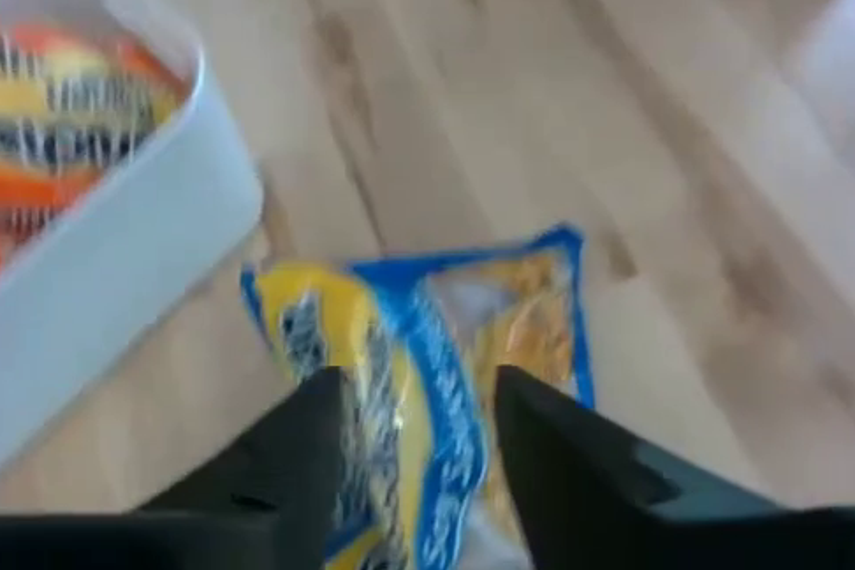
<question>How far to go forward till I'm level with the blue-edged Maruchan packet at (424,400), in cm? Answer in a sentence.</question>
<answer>The blue-edged Maruchan packet at (424,400) is 6.1 cm ahead.</answer>
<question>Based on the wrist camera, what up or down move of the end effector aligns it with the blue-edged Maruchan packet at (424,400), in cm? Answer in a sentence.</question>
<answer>Jog 3.7 cm down.</answer>
